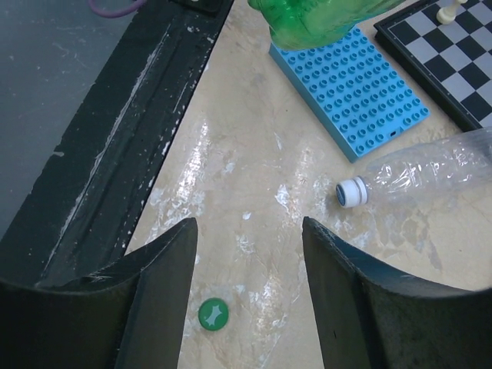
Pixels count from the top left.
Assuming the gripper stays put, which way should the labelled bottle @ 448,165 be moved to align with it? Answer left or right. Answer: left
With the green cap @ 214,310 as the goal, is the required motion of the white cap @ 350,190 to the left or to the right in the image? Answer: left
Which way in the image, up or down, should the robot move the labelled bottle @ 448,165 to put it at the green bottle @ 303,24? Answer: up
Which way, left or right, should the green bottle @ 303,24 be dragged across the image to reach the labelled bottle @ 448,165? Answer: right
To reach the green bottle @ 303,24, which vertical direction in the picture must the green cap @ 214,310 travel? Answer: up
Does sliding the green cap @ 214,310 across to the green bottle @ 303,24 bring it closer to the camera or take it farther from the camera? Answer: closer
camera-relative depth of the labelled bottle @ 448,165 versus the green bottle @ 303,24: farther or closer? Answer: farther
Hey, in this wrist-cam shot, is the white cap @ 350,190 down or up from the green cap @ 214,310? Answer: up
